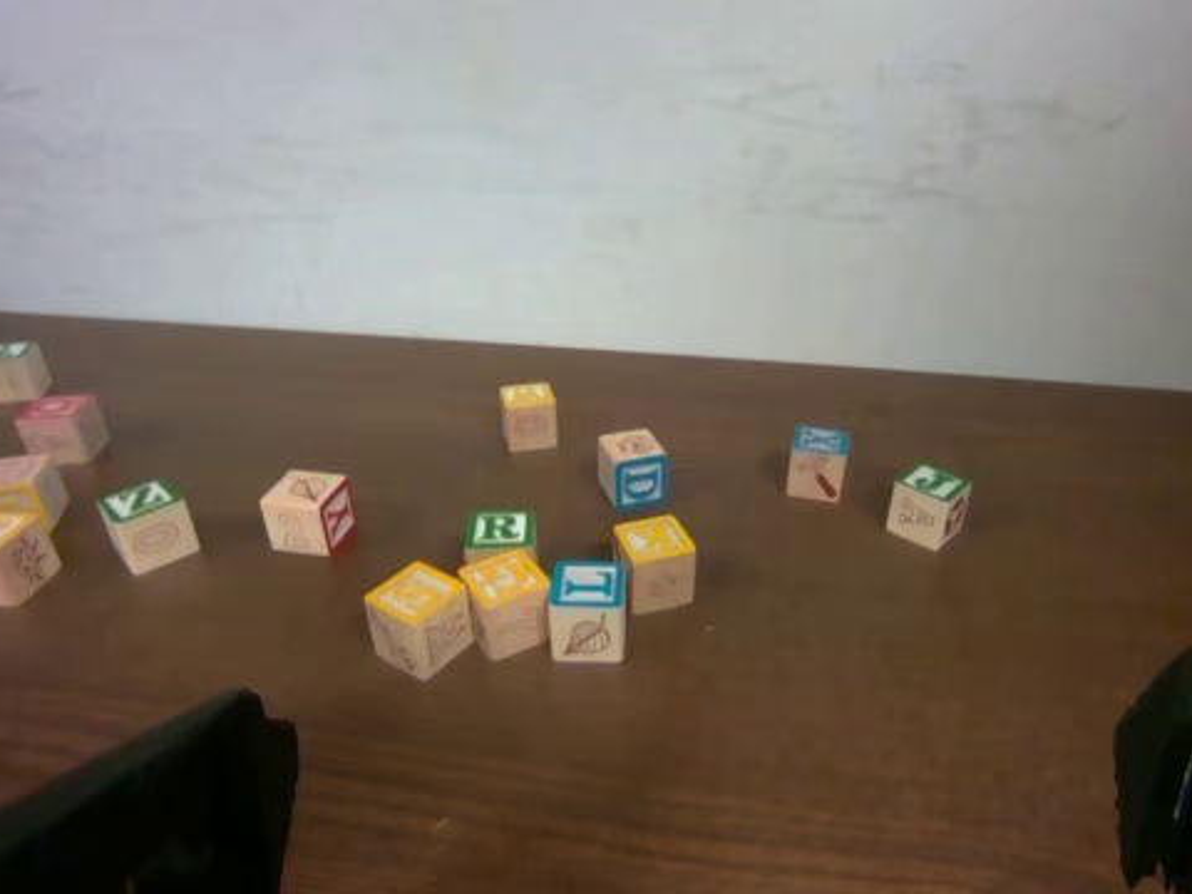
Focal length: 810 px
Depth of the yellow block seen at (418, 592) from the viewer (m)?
0.330
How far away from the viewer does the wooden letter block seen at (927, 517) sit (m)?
0.412
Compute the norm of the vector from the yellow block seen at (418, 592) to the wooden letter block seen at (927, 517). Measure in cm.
25.0
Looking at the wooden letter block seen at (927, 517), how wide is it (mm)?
36
